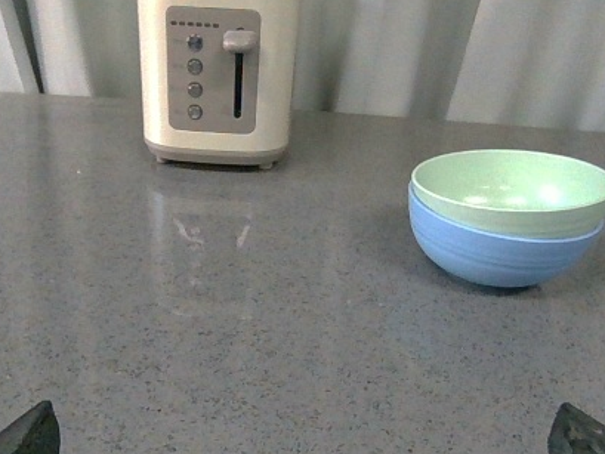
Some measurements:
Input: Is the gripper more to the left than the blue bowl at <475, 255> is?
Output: Yes
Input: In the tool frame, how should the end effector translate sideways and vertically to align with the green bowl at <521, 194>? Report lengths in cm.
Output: It's 21.0 cm to the right and 8.9 cm down in the gripper's frame.
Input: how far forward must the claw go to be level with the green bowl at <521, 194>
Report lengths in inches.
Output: Approx. 14.3 in.
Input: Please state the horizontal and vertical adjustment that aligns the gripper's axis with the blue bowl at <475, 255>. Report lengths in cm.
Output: The in-plane displacement from the gripper axis to the blue bowl at <475, 255> amounts to 14.6 cm to the right and 10.1 cm down.
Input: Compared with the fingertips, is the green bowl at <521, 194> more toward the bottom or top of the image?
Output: The green bowl at <521, 194> is closer to the top edge than the fingertips.
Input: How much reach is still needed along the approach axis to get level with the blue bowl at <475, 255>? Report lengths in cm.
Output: Around 27.7 cm to go.
